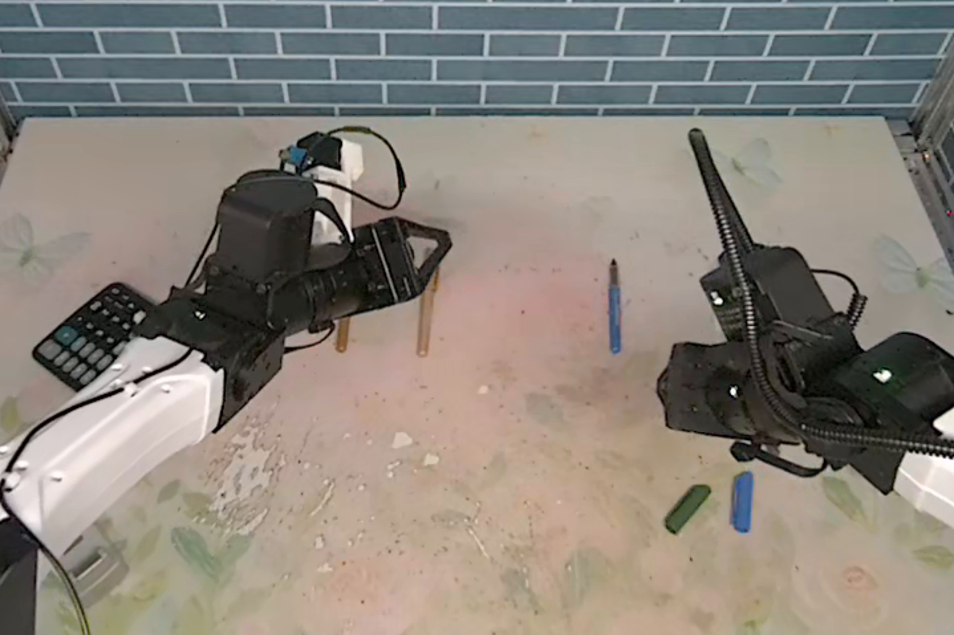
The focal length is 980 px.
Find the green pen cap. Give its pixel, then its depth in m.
(694, 499), 0.919 m
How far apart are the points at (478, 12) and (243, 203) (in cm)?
57.3
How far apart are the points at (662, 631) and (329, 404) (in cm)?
37.5
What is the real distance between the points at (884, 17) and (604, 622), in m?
0.765
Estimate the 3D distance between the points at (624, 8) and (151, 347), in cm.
73.9
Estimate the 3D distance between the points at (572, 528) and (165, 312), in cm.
46.6
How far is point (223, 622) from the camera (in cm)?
85.3
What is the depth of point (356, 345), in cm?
103.0
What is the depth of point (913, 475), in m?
0.531
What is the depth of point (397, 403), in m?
0.992
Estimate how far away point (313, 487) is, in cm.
92.9
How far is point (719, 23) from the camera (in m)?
1.157
